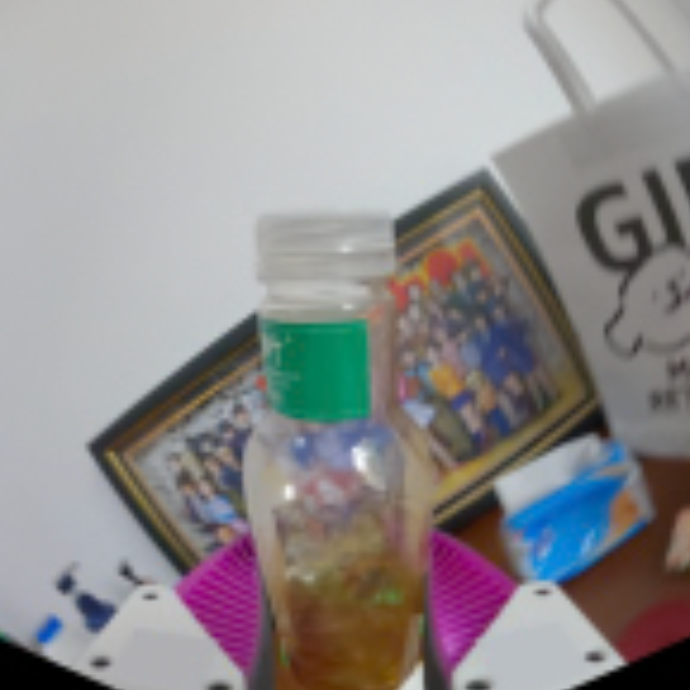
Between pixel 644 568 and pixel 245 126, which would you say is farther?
pixel 245 126

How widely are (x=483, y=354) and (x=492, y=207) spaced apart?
17.2cm

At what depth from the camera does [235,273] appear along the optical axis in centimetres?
48.2

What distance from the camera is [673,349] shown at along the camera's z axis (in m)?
0.28

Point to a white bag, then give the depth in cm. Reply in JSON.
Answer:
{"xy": [687, 292], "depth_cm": 24.7}

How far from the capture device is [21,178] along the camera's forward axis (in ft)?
1.45

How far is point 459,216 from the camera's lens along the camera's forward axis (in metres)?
0.45

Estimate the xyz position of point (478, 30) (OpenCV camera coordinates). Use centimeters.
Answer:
(19.0, -45.9, 44.4)

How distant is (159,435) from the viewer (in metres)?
0.47

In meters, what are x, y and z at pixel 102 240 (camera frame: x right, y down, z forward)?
(-0.316, -0.141, 0.465)

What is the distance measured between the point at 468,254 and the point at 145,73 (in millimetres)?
510

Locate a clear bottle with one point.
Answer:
(335, 506)

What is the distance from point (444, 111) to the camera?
18.25 inches

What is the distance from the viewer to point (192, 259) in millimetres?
476

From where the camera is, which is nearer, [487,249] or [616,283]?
[616,283]

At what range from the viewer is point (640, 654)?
0.17 metres

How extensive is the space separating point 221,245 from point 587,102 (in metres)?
0.42

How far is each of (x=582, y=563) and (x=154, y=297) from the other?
550 millimetres

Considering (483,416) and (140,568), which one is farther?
(140,568)
